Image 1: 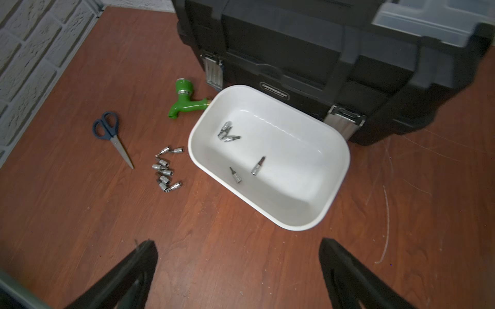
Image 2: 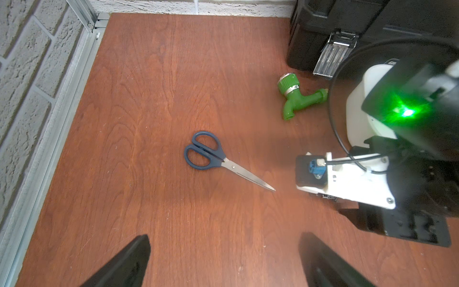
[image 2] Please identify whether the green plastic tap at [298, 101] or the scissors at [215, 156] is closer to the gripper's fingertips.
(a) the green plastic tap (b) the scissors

b

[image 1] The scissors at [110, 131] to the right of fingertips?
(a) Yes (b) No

b

